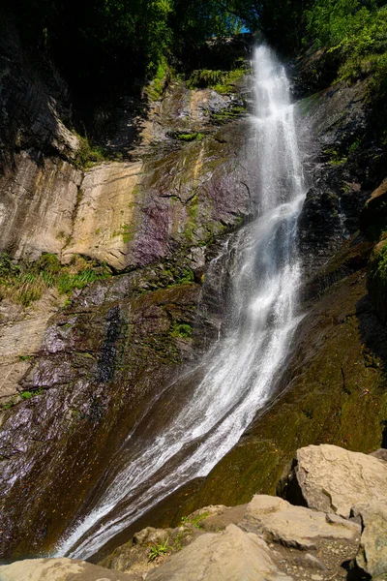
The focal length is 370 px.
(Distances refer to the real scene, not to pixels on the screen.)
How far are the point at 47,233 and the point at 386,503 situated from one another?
44.3 ft

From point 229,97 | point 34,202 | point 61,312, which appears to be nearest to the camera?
point 61,312

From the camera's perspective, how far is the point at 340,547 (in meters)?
2.34

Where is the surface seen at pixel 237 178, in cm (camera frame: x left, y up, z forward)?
(-180, 458, 1498)

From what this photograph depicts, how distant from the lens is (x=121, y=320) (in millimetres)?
10609

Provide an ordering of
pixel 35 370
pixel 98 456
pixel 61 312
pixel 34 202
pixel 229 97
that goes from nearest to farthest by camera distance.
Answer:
pixel 98 456 → pixel 35 370 → pixel 61 312 → pixel 34 202 → pixel 229 97

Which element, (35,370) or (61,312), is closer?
(35,370)

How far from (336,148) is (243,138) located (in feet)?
14.2

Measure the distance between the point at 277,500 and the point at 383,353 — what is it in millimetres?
3042

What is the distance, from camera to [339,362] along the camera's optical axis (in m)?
5.77

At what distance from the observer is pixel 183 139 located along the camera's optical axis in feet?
58.3

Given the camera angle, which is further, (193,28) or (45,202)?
(193,28)

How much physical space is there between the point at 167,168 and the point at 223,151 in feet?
8.57

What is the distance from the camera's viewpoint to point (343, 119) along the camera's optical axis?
1518 centimetres

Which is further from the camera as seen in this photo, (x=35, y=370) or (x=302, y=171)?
(x=302, y=171)

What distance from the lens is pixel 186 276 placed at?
40.9 feet

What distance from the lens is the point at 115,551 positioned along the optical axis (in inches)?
143

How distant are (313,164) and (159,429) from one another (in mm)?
12314

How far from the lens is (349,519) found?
2.69 metres

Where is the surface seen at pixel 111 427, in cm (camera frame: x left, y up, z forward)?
(187, -313, 836)

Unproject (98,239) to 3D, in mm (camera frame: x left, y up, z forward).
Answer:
(3632, 1936, 13930)

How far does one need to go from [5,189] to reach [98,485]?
10471 mm

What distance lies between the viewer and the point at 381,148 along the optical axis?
479 inches
